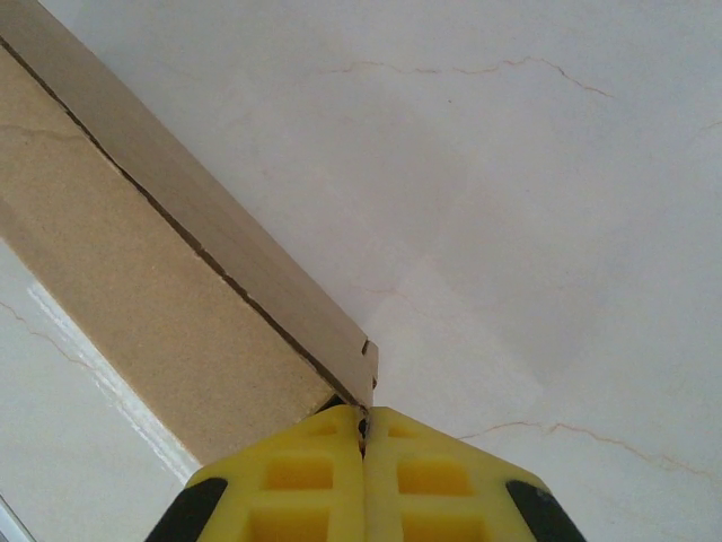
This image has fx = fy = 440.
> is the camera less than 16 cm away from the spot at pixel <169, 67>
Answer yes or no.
no
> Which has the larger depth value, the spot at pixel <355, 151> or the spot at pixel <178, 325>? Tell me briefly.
Looks like the spot at pixel <355, 151>.
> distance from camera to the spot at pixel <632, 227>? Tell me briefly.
31.5 cm or so.
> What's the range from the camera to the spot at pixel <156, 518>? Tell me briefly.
26.9 cm or so.
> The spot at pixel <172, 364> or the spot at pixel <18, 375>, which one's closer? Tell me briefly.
Going with the spot at pixel <172, 364>.
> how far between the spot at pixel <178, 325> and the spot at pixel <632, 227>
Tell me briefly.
Straight line: 31.4 cm.
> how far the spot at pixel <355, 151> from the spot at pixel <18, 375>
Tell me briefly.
It's about 26.3 cm.
